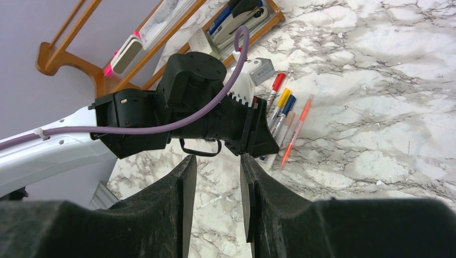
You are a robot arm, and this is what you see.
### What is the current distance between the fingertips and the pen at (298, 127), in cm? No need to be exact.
32 centimeters

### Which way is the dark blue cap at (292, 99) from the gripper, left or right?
Right

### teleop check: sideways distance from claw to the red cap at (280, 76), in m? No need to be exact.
Right by 0.12 meters

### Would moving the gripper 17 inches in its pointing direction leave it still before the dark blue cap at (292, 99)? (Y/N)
N

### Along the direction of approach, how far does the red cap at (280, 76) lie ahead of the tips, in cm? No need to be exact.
32 centimeters

